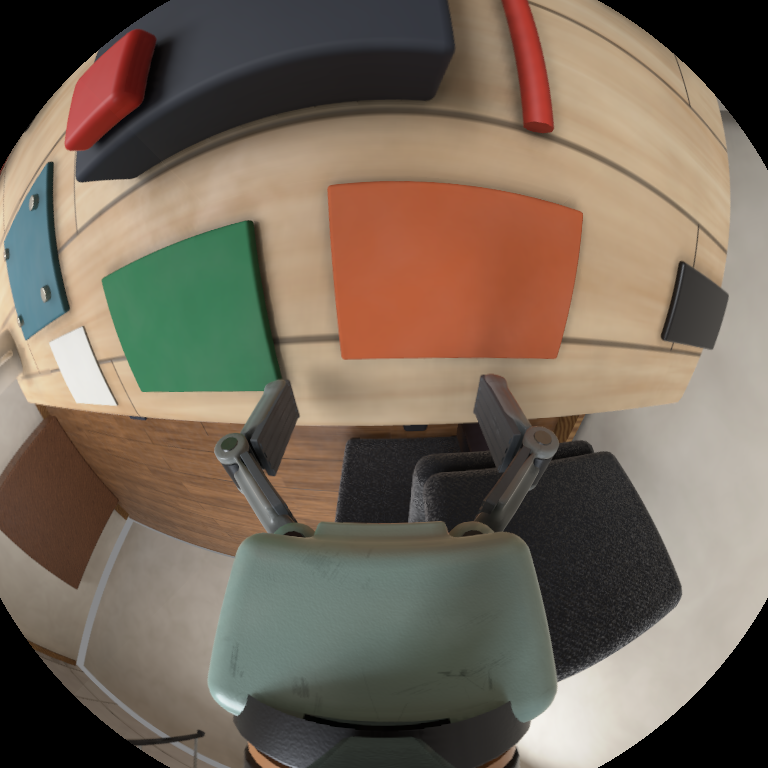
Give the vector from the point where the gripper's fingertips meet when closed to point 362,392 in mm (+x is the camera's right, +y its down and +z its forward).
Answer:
(-14, -1, 26)

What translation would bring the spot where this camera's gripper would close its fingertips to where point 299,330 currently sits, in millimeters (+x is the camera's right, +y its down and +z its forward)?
(-47, -36, 3)

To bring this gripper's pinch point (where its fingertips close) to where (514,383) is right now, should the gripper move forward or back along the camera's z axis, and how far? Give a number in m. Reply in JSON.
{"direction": "forward", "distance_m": 0.022}

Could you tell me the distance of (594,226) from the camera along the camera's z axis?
98 millimetres

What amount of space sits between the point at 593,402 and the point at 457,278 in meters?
0.16

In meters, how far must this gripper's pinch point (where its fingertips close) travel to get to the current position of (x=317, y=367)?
0.05

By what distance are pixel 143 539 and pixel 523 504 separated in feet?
16.45

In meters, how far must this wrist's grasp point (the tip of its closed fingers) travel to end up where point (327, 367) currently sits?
0.04

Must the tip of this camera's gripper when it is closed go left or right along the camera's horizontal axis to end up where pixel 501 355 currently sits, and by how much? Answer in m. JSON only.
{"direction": "right", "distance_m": 0.065}

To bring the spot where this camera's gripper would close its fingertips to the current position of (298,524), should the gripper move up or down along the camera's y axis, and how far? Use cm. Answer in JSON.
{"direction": "down", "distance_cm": 3.4}

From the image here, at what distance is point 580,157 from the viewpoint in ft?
0.25

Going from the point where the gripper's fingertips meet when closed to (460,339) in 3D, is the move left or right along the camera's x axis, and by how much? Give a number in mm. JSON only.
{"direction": "right", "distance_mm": 39}

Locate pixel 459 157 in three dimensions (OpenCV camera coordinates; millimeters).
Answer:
(35, -106, 88)

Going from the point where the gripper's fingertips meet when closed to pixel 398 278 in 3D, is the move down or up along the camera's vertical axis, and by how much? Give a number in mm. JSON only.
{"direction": "up", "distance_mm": 55}

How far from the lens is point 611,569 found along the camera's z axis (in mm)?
254

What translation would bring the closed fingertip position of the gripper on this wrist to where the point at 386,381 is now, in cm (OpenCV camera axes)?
(0.1, -0.7, 2.1)

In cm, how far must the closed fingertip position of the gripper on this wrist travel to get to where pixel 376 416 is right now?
4.0

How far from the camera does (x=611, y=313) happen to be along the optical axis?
12.7cm

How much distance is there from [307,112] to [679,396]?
1.354ft

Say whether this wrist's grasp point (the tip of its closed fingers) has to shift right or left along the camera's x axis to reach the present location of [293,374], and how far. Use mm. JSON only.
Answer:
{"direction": "left", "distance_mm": 56}
